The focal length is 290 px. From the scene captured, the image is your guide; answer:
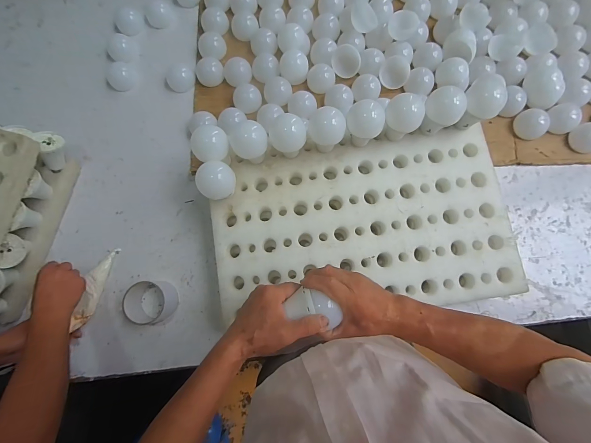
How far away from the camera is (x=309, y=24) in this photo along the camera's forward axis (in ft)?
2.288

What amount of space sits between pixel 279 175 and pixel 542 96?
0.609m

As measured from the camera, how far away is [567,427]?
260 mm

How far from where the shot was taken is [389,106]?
1.654 feet

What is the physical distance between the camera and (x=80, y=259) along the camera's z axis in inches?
24.88

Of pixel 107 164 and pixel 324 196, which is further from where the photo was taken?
pixel 107 164

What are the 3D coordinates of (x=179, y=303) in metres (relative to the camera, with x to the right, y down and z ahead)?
(-0.245, 0.174, 0.617)

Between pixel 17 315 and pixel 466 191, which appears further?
pixel 17 315

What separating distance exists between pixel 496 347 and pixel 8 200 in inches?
32.18

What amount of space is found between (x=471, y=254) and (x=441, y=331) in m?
0.241

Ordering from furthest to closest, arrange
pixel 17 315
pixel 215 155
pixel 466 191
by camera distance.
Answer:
pixel 17 315 → pixel 466 191 → pixel 215 155

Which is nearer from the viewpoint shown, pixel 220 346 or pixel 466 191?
pixel 220 346

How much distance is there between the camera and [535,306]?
0.594 meters

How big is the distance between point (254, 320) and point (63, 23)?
0.942m

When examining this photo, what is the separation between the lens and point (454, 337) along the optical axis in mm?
363

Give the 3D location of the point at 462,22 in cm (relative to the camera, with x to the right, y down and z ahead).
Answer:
(37.5, -44.6, 65.1)

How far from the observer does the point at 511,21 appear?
2.168 feet

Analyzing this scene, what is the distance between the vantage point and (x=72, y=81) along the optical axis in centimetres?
72.8

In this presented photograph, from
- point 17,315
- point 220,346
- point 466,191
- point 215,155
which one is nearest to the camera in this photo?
point 220,346

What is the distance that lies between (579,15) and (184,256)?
3.425 ft

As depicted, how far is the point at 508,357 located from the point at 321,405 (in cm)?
22.8

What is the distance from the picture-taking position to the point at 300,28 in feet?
2.240

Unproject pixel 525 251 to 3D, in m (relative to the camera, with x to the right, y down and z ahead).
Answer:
(0.486, 0.064, 0.613)
